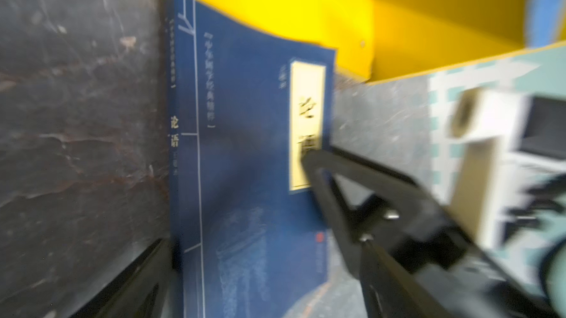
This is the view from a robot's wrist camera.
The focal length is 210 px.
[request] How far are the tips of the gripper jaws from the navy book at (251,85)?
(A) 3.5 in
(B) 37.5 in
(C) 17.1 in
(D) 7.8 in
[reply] A
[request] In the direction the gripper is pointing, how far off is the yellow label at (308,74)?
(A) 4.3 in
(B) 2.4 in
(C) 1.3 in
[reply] A
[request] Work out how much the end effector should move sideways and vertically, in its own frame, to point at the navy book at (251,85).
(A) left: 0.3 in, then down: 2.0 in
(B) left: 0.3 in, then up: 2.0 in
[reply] B
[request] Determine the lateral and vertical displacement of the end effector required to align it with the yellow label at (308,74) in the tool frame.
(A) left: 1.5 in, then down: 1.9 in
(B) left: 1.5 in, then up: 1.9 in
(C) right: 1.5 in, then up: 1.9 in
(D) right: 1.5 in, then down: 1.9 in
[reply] C
